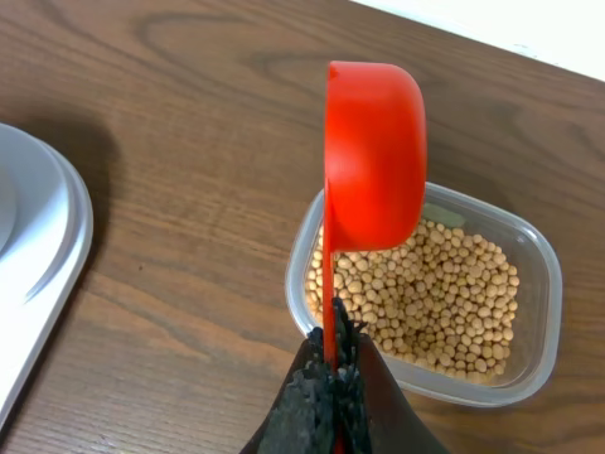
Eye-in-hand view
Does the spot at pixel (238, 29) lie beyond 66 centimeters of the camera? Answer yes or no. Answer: No
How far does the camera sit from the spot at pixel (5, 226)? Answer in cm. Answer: I'd estimate 24.2 centimeters.
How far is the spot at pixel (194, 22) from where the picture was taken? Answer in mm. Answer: It's about 371 millimeters away.
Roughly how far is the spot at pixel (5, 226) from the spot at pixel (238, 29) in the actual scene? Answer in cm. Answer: Around 24.8 centimeters.
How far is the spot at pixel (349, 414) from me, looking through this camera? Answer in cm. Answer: Maybe 6.6 centimeters.
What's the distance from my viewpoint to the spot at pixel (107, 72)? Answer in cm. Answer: Depth: 34.5 centimeters.
